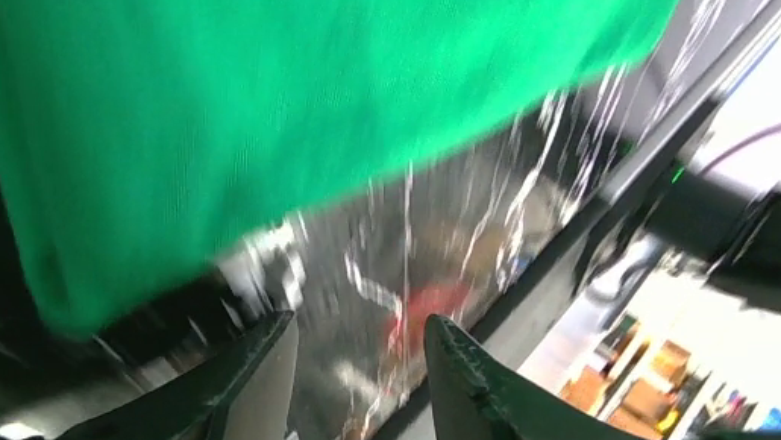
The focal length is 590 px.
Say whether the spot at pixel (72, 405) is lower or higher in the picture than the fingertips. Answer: lower
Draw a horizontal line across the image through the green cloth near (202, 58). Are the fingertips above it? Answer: no
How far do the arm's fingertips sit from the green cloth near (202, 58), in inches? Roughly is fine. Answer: ~3in
